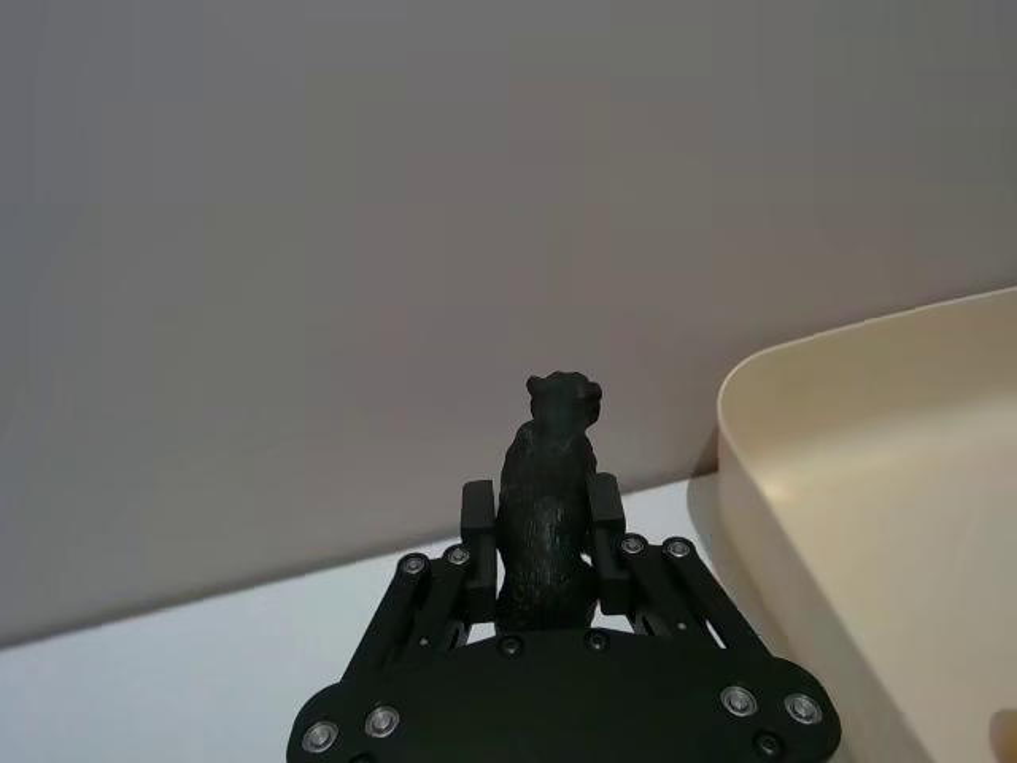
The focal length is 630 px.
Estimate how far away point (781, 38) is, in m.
0.224
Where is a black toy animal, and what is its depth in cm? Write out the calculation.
Location: (549, 501)
Opposite edges: (500, 502), (588, 504)
Apparent size = √((588 − 500)² + (504 − 502)²) = 88 px
True size ≈ 2.3 cm
Distance = focal length × true size ÷ apparent size = 630 × 2.3 ÷ 88 = 16.5 cm
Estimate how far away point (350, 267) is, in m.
0.239
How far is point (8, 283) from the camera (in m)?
0.215
